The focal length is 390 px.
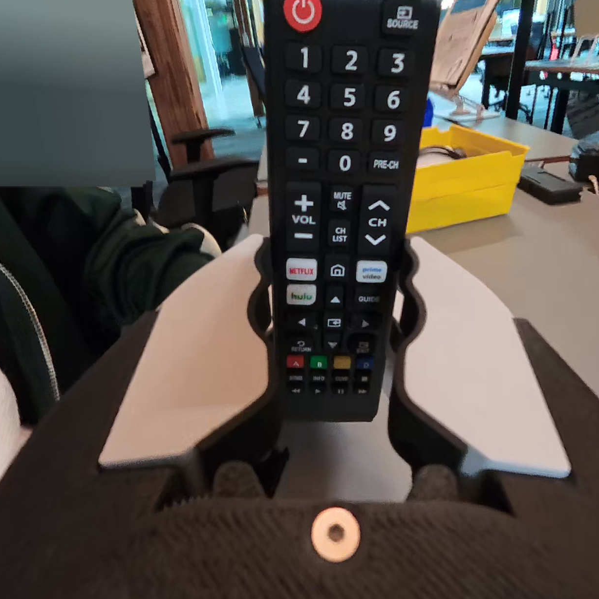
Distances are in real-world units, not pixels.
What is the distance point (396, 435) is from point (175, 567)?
0.044 m

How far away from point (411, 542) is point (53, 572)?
0.045m

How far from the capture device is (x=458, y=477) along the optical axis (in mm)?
66

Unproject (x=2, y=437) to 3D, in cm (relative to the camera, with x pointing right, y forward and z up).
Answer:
(-16.9, 25.8, -7.8)

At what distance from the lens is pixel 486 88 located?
144.00 inches

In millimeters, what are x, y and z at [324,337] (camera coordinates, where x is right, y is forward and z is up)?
(11, 146, -13)

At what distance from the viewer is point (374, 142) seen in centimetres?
10.4

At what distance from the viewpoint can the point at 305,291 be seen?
0.135 m

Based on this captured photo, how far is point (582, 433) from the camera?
6.6cm

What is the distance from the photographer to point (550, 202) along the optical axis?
58.0cm

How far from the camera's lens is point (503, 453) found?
6.4cm

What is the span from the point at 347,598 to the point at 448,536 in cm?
1.5

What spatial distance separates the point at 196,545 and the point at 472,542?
35 millimetres

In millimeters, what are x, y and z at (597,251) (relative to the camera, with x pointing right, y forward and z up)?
(381, 457, 62)

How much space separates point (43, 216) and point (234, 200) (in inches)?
28.69

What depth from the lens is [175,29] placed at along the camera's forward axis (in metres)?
1.583

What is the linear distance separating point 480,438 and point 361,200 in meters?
0.074

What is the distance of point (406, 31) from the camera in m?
0.088
